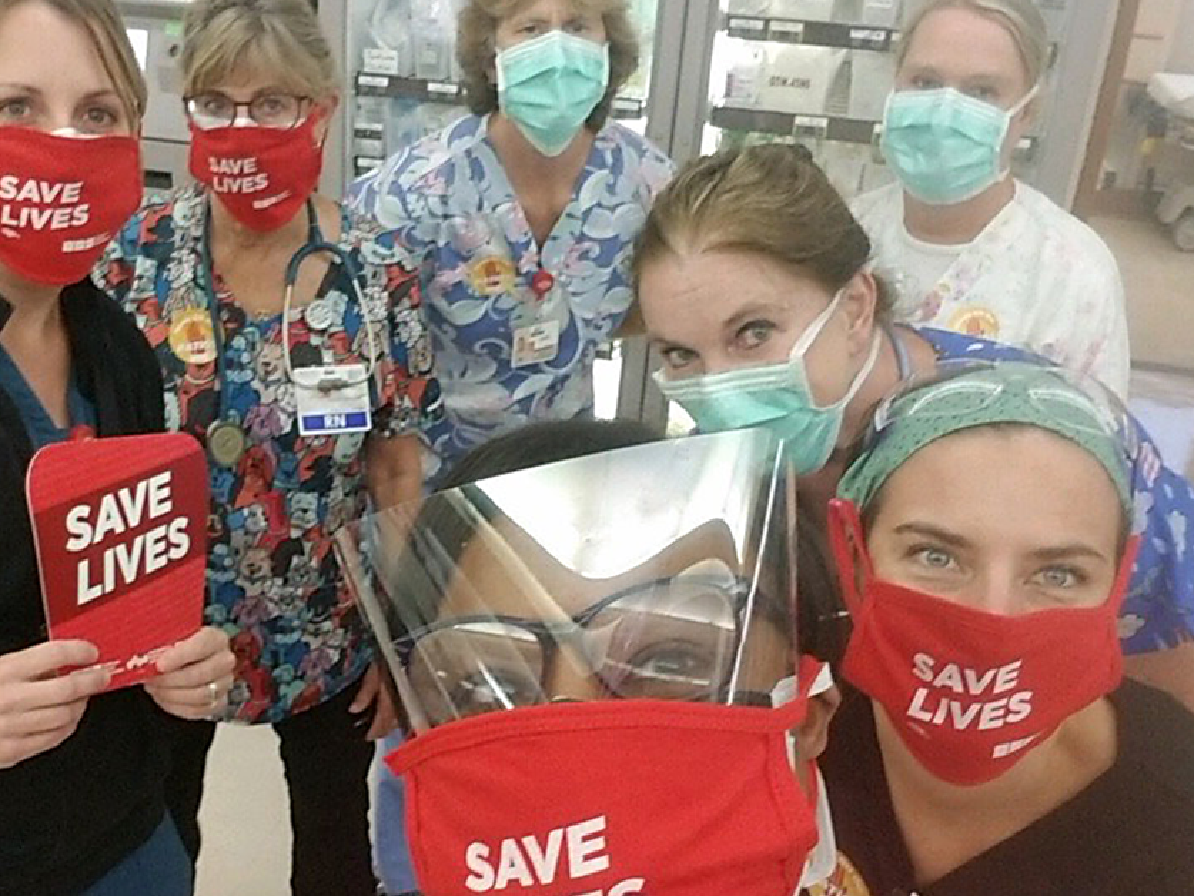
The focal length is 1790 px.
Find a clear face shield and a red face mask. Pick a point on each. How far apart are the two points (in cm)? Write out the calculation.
Clear face shield: pixel (588, 582), depth ≈ 83.8 cm
Red face mask: pixel (970, 665), depth ≈ 90.6 cm
Offset across the image ≈ 20.3 cm
Depth offset = 90.6 - 83.8 = 6.8 cm
Straight-line distance = √(offset across the image² + depth offset²) = √(20.3² + 6.8²) = 21.4 cm
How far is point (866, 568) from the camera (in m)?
0.941
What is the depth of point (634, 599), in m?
0.825
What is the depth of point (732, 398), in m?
1.175
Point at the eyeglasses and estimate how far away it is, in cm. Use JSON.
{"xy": [598, 634], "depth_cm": 81.4}
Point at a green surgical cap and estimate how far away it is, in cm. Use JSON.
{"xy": [992, 408], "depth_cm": 94.1}
